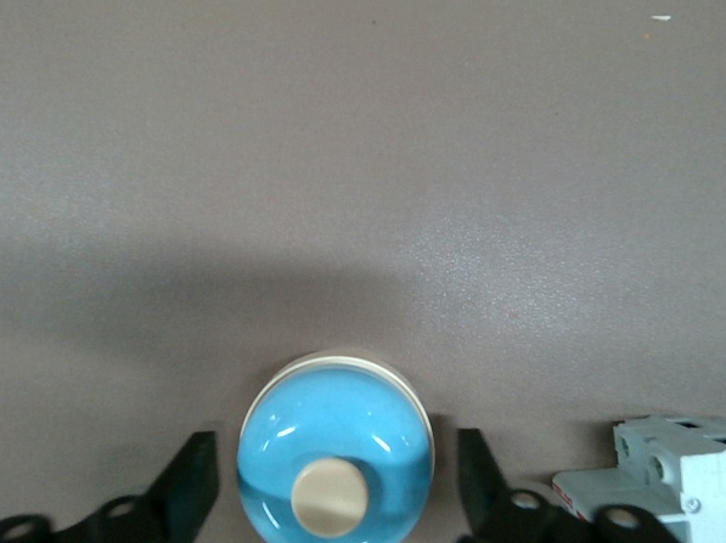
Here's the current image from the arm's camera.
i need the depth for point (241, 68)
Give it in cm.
~16.6 cm.
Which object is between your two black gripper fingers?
The shiny blue bell-like dome
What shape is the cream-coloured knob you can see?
Round
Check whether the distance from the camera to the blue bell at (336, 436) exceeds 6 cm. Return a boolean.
True
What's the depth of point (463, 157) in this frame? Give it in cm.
~16.5 cm.
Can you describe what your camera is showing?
A shiny blue dome with a cream knob and rim, resembling a bell, sits between two black gripper fingers on a grey-brown surface, with a white boxy device at the right edge.
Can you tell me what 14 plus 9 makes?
14 plus 9 makes 23.
